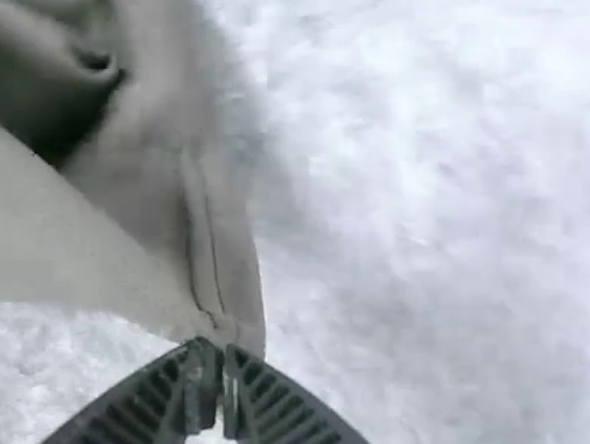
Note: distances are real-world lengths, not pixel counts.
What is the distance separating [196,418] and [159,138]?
4.45 inches

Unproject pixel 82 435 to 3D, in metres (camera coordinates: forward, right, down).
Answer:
(0.093, -0.034, 0.034)

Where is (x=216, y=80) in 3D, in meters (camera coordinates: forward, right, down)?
(0.219, -0.029, -0.051)

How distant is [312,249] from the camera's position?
23.6 centimetres

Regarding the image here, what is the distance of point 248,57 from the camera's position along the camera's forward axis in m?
0.221

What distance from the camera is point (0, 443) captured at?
219 millimetres

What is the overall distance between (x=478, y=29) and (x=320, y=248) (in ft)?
0.335

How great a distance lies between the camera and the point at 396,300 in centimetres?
24.6

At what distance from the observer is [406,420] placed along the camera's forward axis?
0.254m

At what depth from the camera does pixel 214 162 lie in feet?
0.701

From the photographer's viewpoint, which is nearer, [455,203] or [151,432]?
[151,432]

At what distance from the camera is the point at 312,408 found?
4.26 inches

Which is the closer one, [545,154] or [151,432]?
[151,432]

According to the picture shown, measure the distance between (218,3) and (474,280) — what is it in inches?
5.82

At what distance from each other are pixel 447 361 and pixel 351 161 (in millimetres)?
95

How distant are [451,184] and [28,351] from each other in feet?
0.580

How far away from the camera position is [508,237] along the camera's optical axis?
9.95 inches

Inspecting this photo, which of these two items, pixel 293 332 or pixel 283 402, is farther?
pixel 293 332

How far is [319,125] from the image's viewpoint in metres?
0.230

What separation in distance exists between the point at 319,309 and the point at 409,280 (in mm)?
39

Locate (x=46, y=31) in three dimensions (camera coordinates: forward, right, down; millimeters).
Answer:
(190, -79, -60)
